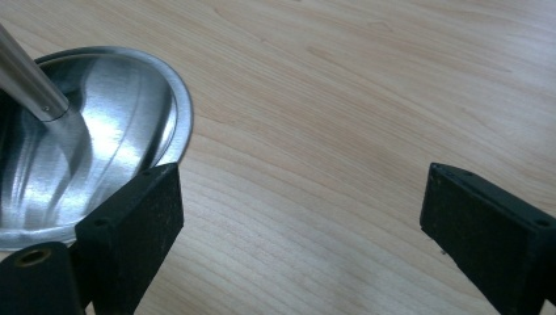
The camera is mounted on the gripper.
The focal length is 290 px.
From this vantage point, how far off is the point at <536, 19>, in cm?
24.7 centimetres
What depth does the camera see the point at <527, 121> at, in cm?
18.9 centimetres
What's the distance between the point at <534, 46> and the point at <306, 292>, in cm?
26.4 centimetres
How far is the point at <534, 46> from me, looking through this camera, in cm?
22.8 centimetres
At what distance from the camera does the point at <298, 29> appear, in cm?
23.2 centimetres
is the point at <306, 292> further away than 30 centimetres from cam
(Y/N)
N
